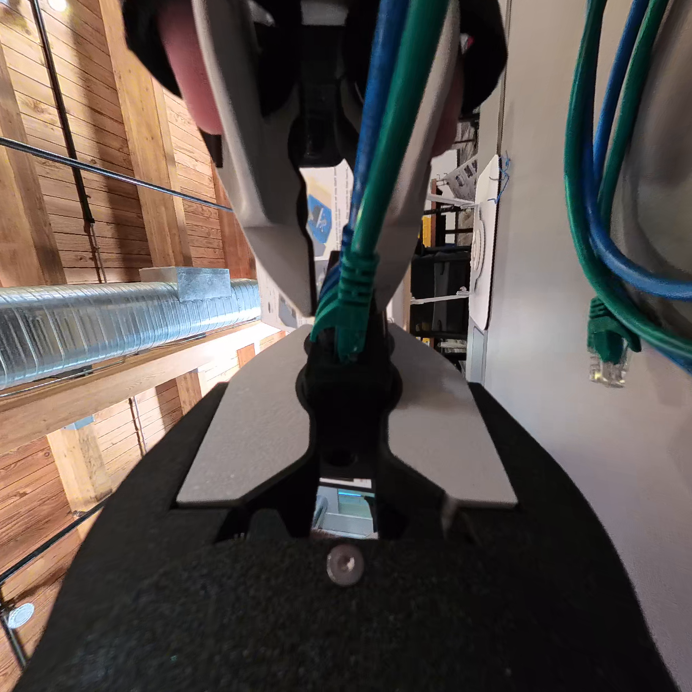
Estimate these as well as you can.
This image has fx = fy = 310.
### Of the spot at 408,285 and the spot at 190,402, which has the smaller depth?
spot at 408,285

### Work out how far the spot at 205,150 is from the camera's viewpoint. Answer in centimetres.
397.1

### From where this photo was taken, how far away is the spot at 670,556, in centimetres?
11.1

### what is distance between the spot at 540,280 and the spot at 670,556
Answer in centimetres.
18.8

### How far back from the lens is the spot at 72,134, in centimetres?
249.9

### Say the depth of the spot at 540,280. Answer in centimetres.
24.2

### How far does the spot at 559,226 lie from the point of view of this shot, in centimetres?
21.2

